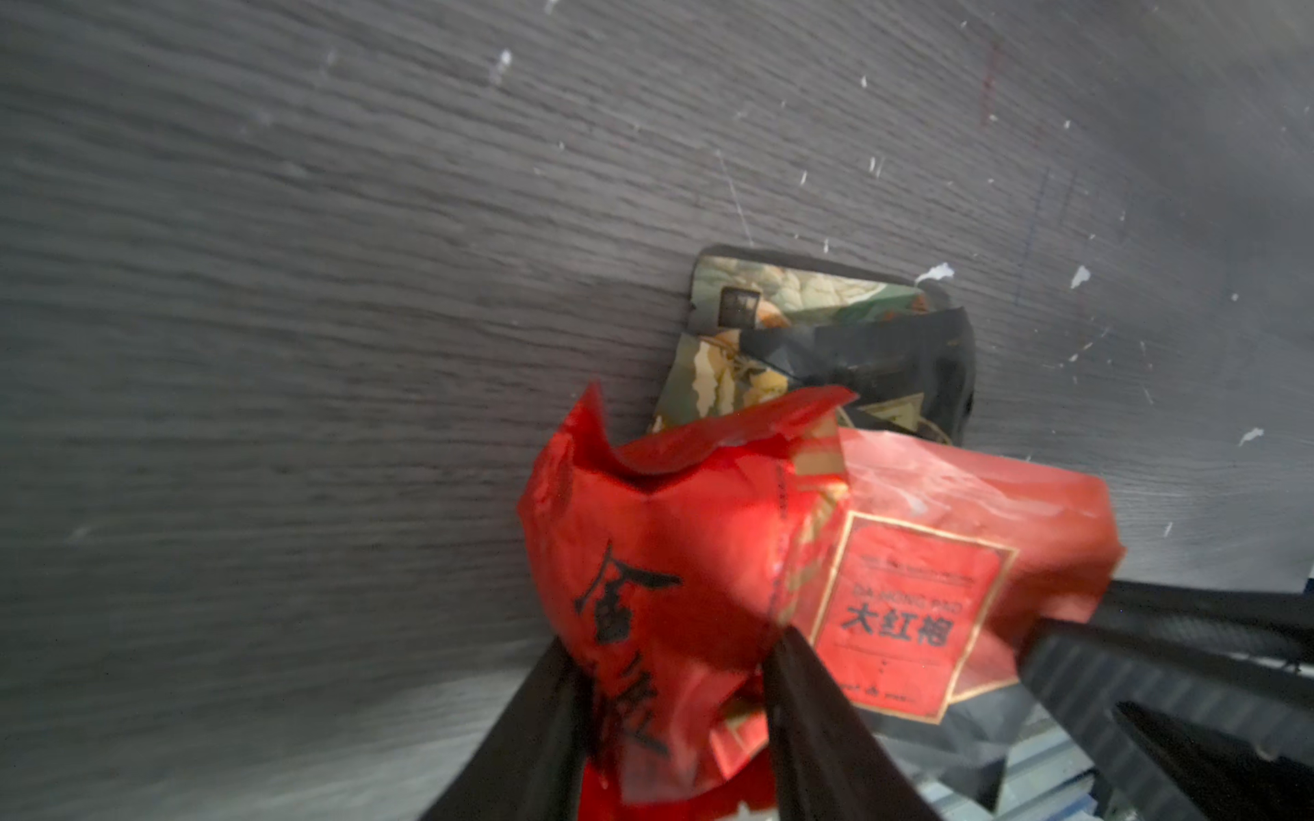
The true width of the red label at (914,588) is 3.5 cm.
